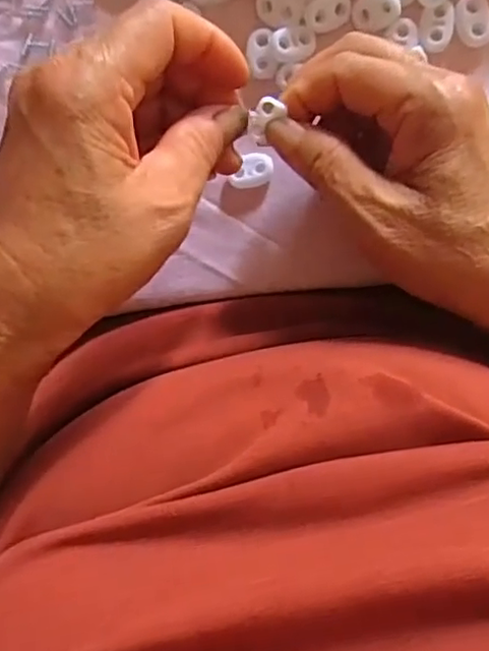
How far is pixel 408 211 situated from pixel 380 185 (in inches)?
0.60

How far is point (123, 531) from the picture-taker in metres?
0.213

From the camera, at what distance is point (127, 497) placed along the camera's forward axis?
0.733ft

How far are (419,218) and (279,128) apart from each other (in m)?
0.069

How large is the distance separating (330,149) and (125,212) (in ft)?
0.275

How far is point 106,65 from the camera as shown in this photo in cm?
20.6

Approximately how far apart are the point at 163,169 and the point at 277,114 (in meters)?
0.059

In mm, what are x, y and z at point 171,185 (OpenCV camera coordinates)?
(-26, -49, 227)

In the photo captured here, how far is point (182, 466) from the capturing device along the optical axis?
0.223m

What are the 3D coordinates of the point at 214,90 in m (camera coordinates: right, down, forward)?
(-0.012, -0.093, 0.253)

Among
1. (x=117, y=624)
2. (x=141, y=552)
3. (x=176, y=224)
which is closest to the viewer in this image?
(x=117, y=624)

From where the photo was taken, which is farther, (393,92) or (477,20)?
(477,20)

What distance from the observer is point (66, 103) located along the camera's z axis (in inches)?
7.90

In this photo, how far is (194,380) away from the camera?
9.57 inches

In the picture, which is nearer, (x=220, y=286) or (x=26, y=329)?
(x=26, y=329)

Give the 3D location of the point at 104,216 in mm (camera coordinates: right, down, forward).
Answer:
(-45, -35, 210)

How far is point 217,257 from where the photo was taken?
1.030 feet

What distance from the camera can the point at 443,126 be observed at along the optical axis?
0.727ft

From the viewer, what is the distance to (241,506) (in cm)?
21.0

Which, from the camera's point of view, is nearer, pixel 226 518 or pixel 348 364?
pixel 226 518

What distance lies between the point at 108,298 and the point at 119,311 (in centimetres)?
10.1

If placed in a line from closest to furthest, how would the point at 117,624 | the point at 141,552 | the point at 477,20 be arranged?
1. the point at 117,624
2. the point at 141,552
3. the point at 477,20

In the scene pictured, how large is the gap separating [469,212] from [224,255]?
12.5cm
